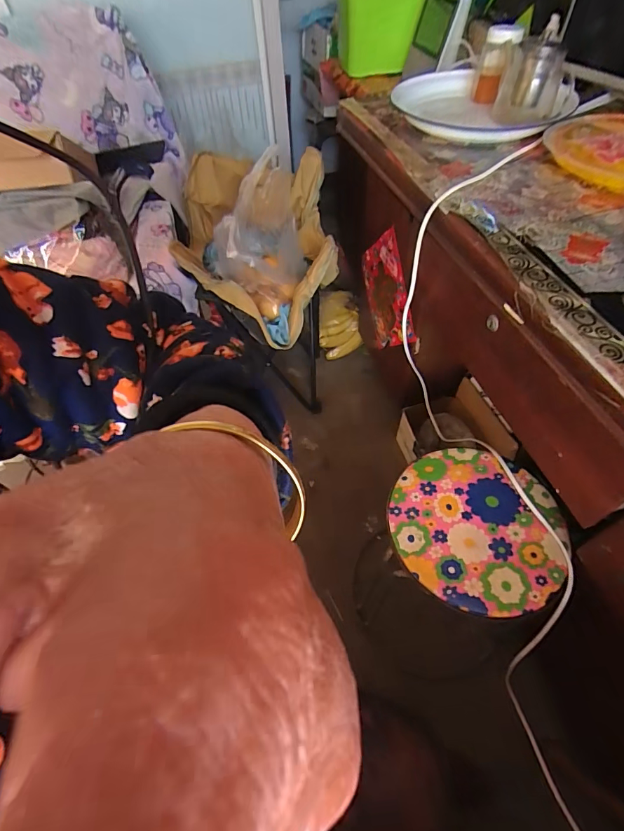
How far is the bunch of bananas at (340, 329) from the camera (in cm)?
149.1
